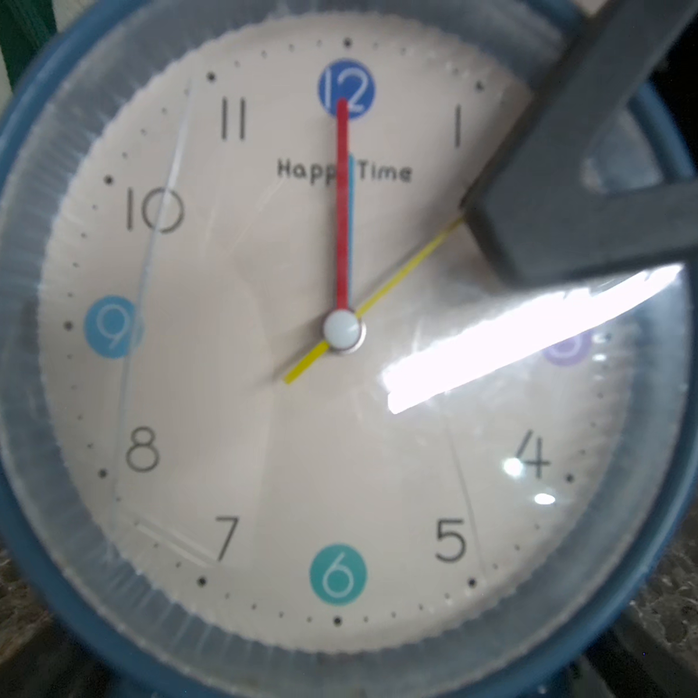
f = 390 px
From the wrist cam's viewpoint, getting the tool on the blue alarm clock at pixel 338,338 means going up.
The blue alarm clock at pixel 338,338 has a depth from the camera of 0.072 m.
